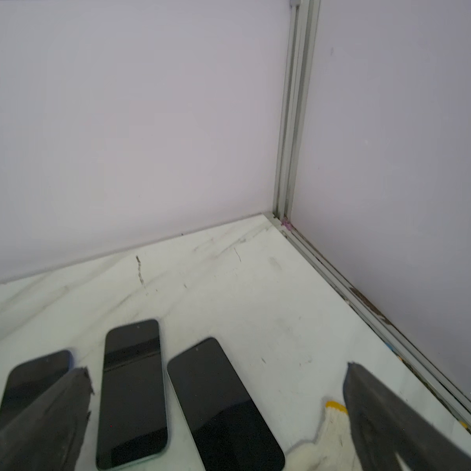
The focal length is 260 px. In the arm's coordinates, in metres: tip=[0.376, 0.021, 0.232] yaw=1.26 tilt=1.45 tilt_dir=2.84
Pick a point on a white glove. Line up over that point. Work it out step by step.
White glove: pixel (322, 444)
Where the gripper would land: below the image
Offset right in the image ≈ 0.091 m
Offset up in the image ≈ 0.054 m
Image right, in the arm's axes = (cos(yaw), sin(yaw)) = (cos(1.26), sin(1.26)) = (0.306, 0.952)
Image up, in the arm's axes = (-sin(yaw), cos(yaw)) = (-0.952, 0.306)
Move = offset right * image right + offset up * image up = 0.091 * (0.306, 0.952) + 0.054 * (-0.952, 0.306) = (-0.024, 0.103) m
Goal = tip + move = (0.376, 0.021) + (-0.024, 0.103) = (0.352, 0.124) m
Distance to move = sqrt((-0.024)^2 + 0.103^2) = 0.106 m
Already lined up (within 0.02 m)? 0.106 >= 0.02, so no
